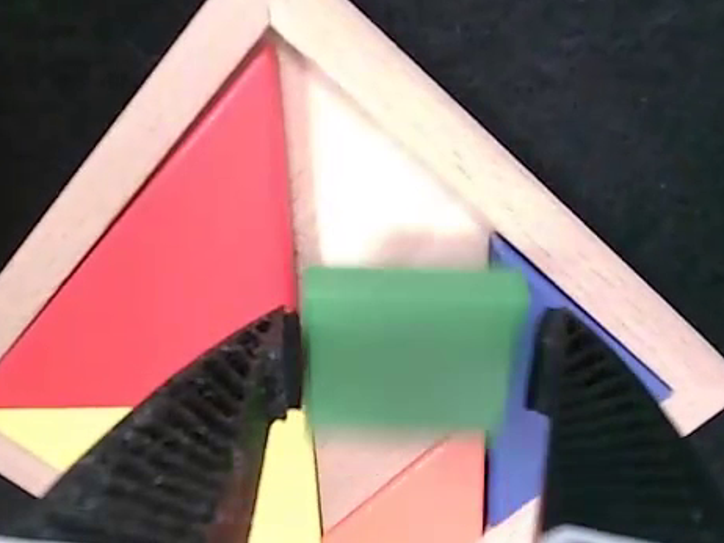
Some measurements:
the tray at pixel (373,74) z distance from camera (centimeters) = 12.2
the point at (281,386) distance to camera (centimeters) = 12.2
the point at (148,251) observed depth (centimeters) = 13.8
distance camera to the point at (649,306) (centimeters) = 13.8
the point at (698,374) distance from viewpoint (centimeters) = 14.5
